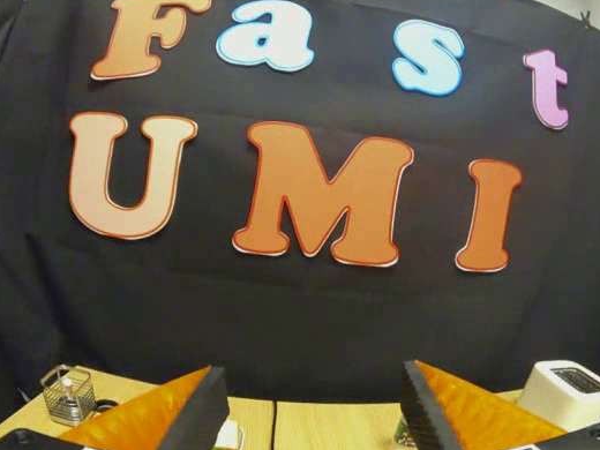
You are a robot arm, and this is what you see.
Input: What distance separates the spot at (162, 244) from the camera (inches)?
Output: 30.8in
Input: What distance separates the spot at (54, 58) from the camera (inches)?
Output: 30.1in
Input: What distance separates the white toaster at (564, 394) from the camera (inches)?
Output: 19.7in
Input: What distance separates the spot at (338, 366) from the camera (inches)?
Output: 32.4in
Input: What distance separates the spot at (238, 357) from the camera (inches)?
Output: 31.5in
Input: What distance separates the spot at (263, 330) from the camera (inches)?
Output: 31.6in
